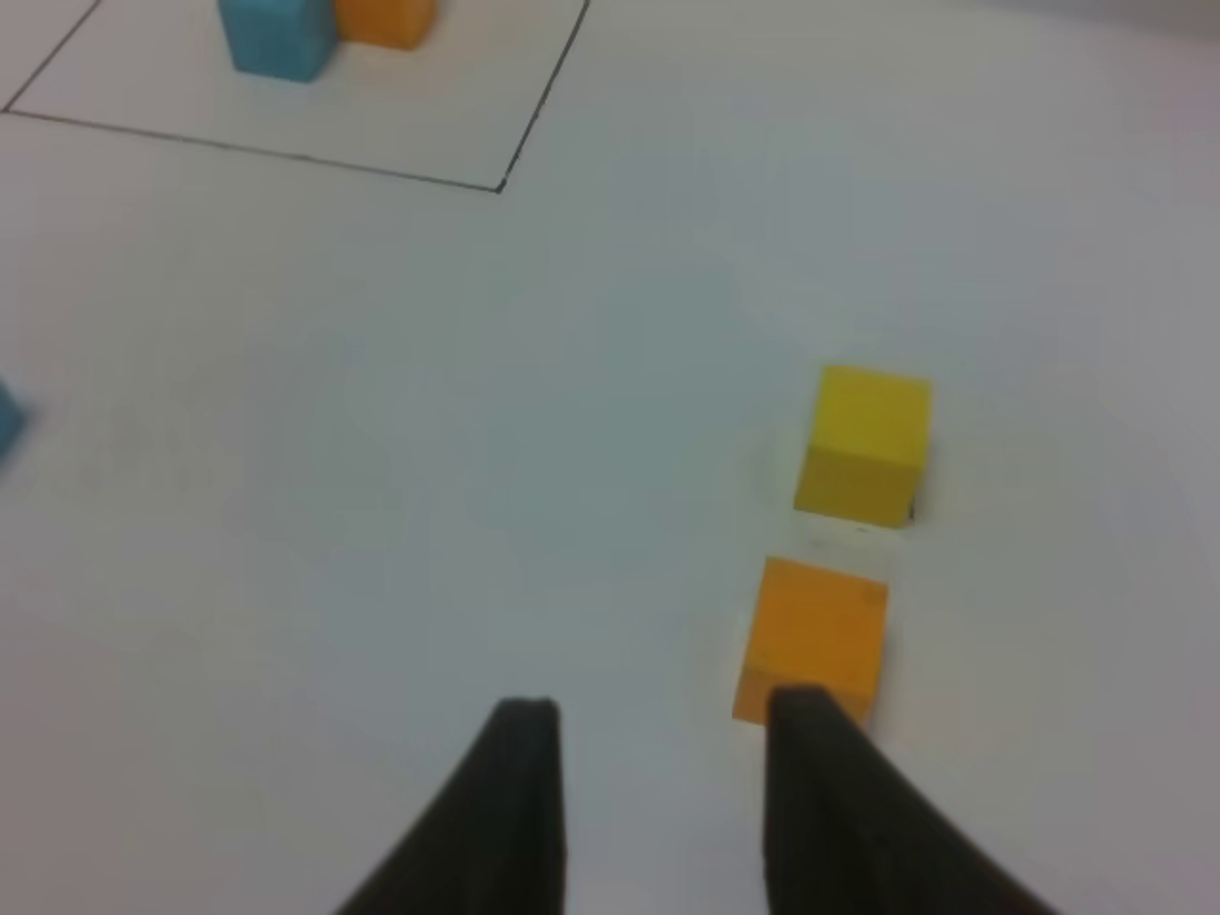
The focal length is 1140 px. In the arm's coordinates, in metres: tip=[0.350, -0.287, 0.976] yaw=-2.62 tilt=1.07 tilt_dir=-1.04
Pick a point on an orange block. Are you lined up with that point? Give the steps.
Orange block: pixel (814, 639)
Going straight down, the gripper lands: below the image
Error right in the image ≈ 0.057 m
Error up in the image ≈ 0.132 m
Image right, in the arm's axes = (cos(yaw), sin(yaw)) = (cos(-2.62), sin(-2.62)) = (-0.867, -0.498)
Image up, in the arm's axes = (-sin(yaw), cos(yaw)) = (0.498, -0.867)
Move = error right * image right + error up * image up = 0.057 * (-0.867, -0.498) + 0.132 * (0.498, -0.867) = (0.016, -0.143) m
New position = tip + move = (0.350, -0.287) + (0.016, -0.143) = (0.366, -0.430) m
Length of the move = sqrt(0.016^2 + (-0.143)^2) = 0.144 m
Lined up (within 0.02 m)? 0.144 >= 0.02, so no
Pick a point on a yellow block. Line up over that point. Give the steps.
Yellow block: pixel (868, 445)
Going straight down, the gripper lands: below the image
Error right in the image ≈ 0.085 m
Error up in the image ≈ 0.208 m
Image right, in the arm's axes = (cos(yaw), sin(yaw)) = (cos(-2.62), sin(-2.62)) = (-0.867, -0.498)
Image up, in the arm's axes = (-sin(yaw), cos(yaw)) = (0.498, -0.867)
Move = error right * image right + error up * image up = 0.085 * (-0.867, -0.498) + 0.208 * (0.498, -0.867) = (0.030, -0.223) m
New position = tip + move = (0.350, -0.287) + (0.030, -0.223) = (0.380, -0.510) m
Length of the move = sqrt(0.030^2 + (-0.223)^2) = 0.225 m
Lined up before moving (within 0.02 m)? 0.225 >= 0.02, so no
